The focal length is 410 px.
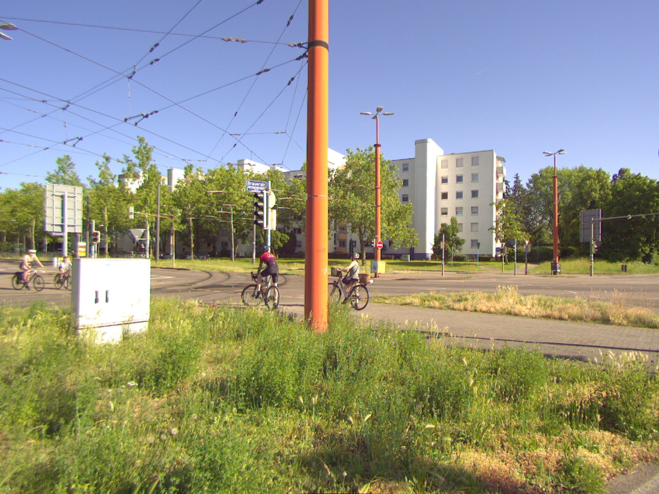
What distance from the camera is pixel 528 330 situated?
803cm

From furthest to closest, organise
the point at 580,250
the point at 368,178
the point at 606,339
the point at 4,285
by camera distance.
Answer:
the point at 580,250, the point at 368,178, the point at 4,285, the point at 606,339

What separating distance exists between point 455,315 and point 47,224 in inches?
1199

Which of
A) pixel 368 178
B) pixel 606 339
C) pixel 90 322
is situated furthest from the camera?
pixel 368 178

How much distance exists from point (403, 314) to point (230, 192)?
49.4 meters

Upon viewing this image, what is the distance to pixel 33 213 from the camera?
64207 mm

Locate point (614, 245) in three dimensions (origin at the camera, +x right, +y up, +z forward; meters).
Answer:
(40.08, 0.26, 56.12)

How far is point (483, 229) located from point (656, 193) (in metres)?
23.8

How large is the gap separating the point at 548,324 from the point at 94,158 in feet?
182

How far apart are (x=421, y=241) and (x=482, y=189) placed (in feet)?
44.0

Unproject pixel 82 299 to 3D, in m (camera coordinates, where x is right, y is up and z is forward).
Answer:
(-3.93, -0.81, 6.57)

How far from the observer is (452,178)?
236 feet

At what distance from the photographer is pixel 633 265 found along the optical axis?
50757 mm

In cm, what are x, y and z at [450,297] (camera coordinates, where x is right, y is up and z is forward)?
(379, -151, 1251)

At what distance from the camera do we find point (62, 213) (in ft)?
98.0

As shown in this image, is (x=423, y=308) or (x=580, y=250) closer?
(x=423, y=308)

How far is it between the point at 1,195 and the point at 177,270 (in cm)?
5737

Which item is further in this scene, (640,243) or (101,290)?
(640,243)

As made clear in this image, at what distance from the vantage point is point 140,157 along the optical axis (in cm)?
4420

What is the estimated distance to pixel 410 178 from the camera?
75815 mm

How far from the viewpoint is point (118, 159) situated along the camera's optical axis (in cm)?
4461

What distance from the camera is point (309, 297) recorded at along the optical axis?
7.59 m

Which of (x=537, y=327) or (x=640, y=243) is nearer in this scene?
(x=537, y=327)
